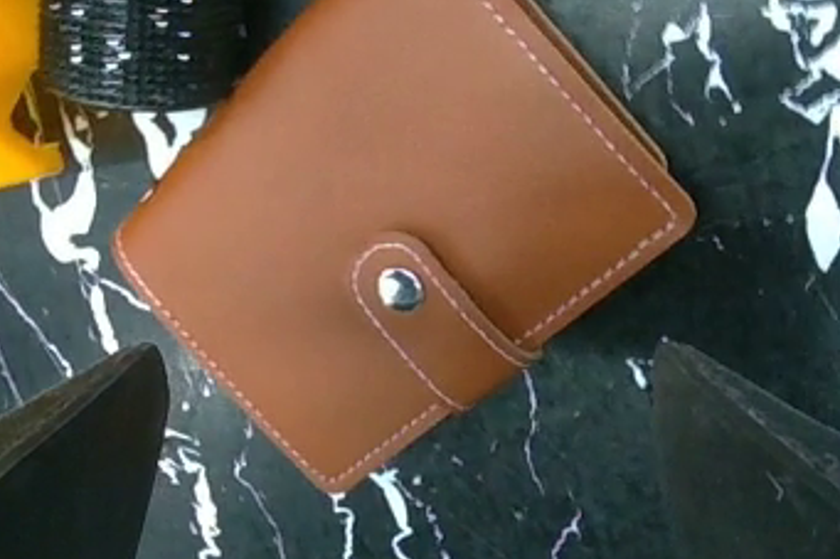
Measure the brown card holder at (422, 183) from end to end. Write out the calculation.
True span ≈ 8.0 cm
Edges: (261, 61), (523, 365)
Span in the image = √((523 − 261)² + (365 − 61)²) = 401 px
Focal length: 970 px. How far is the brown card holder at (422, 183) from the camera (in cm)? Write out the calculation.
Distance = focal length × true span / span in the image = 970 × 8.0 / 401 = 19.4 cm
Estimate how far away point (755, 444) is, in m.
0.103
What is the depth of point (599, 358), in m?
0.201
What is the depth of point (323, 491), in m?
0.215
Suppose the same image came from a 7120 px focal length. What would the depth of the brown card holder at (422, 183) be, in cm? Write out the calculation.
Distance = focal length × true span / span in the image = 7120 × 8.0 / 401 = 142.0 cm
